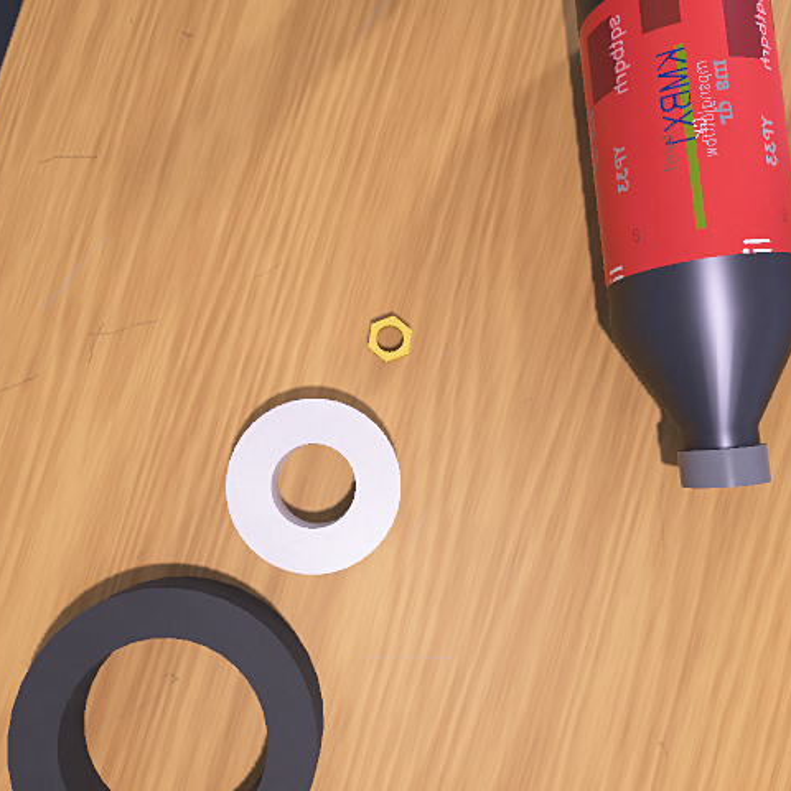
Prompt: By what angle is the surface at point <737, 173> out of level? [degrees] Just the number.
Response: 3

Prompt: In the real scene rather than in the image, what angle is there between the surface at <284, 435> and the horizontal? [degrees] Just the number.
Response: 0

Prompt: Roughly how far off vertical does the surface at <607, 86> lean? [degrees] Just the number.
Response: 23

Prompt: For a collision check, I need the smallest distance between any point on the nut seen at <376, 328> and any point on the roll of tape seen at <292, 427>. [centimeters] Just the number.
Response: 2.2

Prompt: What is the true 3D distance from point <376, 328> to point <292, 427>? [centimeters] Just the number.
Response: 5.1

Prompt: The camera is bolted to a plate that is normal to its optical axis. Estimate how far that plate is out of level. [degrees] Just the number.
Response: 3

